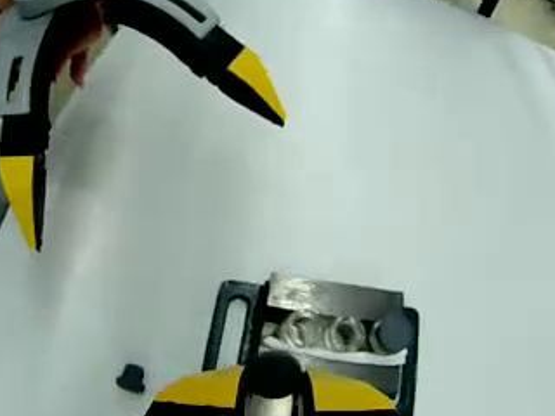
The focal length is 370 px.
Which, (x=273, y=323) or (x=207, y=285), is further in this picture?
(x=207, y=285)

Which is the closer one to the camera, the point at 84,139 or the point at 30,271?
the point at 30,271

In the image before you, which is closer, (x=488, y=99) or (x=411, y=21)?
(x=488, y=99)

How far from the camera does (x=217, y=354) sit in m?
0.209

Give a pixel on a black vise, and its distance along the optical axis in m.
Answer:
[311,335], 0.181 m

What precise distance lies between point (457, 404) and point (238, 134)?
0.271m

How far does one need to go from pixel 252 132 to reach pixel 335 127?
0.074m

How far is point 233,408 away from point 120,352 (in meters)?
0.157

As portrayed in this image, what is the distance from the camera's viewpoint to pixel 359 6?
44.2cm

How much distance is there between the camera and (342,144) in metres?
0.308

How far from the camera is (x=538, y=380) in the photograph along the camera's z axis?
0.722 feet

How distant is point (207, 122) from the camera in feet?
0.992

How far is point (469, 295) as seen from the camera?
0.252 m

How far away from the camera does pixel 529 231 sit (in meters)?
0.290

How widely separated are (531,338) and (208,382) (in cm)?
27.7

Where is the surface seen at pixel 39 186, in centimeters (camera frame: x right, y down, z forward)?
(-12.0, -1.0, 15.8)

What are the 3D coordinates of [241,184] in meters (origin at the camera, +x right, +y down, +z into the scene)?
(-0.027, -0.017, 0.276)

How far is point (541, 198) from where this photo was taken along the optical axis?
1.026 ft
